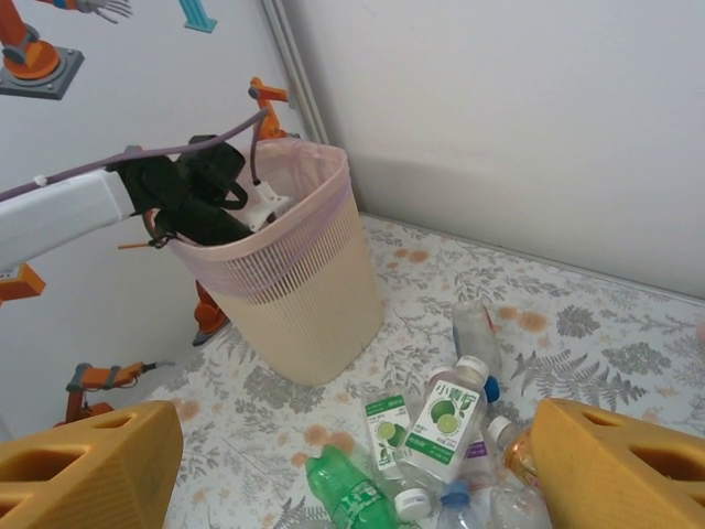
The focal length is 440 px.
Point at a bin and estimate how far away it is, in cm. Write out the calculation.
Location: (297, 287)
Opposite edges: (234, 323), (355, 202)
Size in the image = sqrt((355 - 234)**2 + (323 - 202)**2) = 171 px
True size ~ 23.3 cm
Depth = focal length * true size / size in the image = 440 * 23.3 / 171 = 60.0 cm
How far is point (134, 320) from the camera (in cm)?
79.8
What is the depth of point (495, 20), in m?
0.603
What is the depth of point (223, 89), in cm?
79.8
